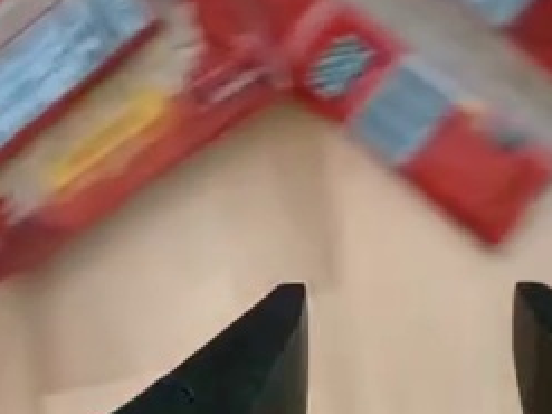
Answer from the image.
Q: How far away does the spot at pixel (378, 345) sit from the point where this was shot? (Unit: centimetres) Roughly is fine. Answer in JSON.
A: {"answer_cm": 27}
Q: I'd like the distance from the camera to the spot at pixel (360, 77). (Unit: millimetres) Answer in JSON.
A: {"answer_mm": 280}
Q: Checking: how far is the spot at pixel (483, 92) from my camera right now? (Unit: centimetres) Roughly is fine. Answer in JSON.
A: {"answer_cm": 26}
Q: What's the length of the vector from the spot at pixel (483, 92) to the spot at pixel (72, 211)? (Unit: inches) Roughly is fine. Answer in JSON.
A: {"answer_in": 7}
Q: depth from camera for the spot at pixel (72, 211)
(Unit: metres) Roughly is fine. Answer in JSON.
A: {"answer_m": 0.29}
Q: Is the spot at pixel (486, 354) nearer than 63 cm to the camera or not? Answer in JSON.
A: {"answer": true}
